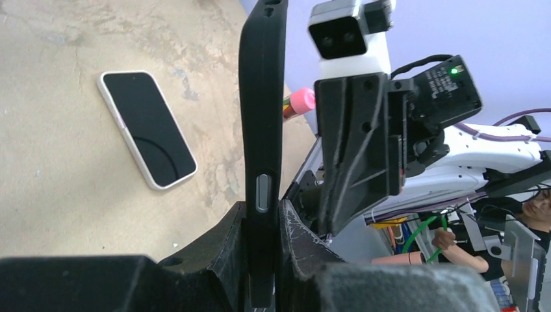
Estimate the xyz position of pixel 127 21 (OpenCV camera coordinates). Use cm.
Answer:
(-21.0, -18.8, 37.9)

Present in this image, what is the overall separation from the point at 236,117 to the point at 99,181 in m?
0.272

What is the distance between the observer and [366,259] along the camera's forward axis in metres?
0.770

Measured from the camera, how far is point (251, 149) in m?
0.089

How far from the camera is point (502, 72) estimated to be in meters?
0.593

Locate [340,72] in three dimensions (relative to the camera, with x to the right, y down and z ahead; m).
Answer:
(0.051, -0.072, 0.233)

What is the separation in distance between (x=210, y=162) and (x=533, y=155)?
1.515 feet

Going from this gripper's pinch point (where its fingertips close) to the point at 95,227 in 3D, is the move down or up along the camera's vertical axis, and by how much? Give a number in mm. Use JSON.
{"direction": "down", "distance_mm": 41}

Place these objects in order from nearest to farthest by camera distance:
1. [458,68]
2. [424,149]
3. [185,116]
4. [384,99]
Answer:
[384,99] → [458,68] → [424,149] → [185,116]

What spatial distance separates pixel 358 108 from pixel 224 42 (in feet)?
1.436

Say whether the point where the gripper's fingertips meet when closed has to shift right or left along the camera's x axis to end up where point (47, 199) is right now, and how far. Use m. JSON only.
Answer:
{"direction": "left", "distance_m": 0.197}

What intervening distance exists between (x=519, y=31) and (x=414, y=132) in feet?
1.544

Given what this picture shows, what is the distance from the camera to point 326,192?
0.629 ft

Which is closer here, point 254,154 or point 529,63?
point 254,154

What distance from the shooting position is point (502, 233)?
79.8 centimetres

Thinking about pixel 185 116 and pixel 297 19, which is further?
pixel 297 19

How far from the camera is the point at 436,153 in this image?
322 mm

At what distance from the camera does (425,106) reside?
0.269 meters

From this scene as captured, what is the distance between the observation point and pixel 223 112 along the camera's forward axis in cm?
48.4

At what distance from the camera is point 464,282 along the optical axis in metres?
0.031

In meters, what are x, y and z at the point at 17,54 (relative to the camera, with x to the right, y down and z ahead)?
(-0.248, -0.098, 0.261)

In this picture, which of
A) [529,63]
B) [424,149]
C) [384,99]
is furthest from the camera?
[529,63]

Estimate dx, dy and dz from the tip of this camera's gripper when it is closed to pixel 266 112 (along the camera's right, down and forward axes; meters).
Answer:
(0.004, -0.039, -0.064)

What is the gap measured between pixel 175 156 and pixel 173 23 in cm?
24.8

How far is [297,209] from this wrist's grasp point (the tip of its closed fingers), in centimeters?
41.4
